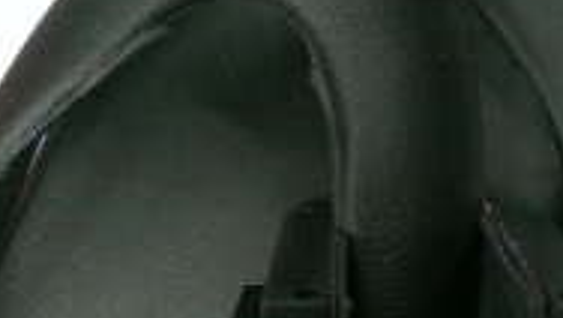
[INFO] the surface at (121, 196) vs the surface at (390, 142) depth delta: 0.045 meters
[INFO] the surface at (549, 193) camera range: 0.107 meters
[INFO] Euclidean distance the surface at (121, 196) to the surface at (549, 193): 0.079 meters
